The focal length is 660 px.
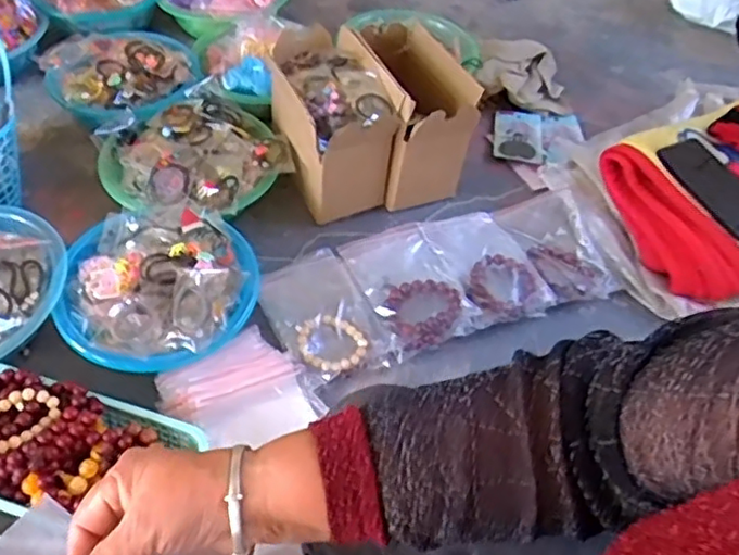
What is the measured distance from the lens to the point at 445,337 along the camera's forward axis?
800 mm

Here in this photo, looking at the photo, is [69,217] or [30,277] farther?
[69,217]

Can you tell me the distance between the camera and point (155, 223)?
0.78 meters

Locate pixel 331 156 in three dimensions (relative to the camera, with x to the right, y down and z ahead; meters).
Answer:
(-0.049, -0.154, 0.835)

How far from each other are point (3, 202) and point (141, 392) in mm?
306

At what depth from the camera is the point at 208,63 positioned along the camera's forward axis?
1041 mm

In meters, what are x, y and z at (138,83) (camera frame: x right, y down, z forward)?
(-0.345, -0.290, 0.951)

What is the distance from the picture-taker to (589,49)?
51.30 inches

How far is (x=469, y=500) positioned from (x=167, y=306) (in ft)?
1.46

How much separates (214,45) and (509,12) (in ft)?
2.11

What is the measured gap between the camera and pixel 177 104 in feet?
3.07

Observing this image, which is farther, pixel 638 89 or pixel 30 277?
pixel 638 89

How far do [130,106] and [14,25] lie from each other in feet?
1.04

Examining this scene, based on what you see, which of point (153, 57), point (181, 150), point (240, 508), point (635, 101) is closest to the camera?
point (240, 508)

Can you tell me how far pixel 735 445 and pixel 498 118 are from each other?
87.3 cm

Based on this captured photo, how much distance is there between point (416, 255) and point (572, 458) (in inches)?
19.53

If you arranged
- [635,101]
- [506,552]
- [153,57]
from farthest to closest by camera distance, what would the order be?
1. [635,101]
2. [153,57]
3. [506,552]

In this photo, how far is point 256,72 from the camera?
999 mm

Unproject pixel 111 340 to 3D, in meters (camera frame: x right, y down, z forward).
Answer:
(-0.262, 0.063, 0.659)

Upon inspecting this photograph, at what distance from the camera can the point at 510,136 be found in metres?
1.08

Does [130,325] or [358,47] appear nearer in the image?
[130,325]

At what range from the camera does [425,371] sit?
0.81 meters

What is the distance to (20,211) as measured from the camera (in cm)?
79.6
